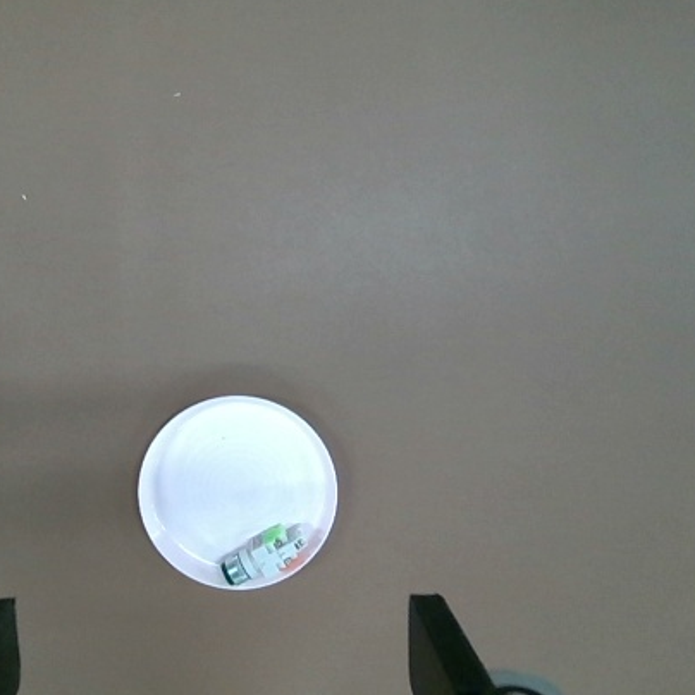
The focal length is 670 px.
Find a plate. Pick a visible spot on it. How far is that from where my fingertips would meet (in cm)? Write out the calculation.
Where the fingertips would meet: at (213, 609), depth ≈ 16.4 cm
Plate: at (236, 467), depth ≈ 63.0 cm
Forward = object depth - fingertip depth = 63.0 - 16.4 = 46.6 cm
Right of the fingertips ≈ -0.8 cm
Down from the fingertips ≈ 3.4 cm
Total distance = sqrt(forward^2 + right^2 + down^2) = sqrt(46.6^2 + (-0.8)^2 + 3.4^2) = 46.7 cm
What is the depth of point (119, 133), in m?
0.60
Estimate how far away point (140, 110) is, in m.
0.60
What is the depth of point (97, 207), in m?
0.61
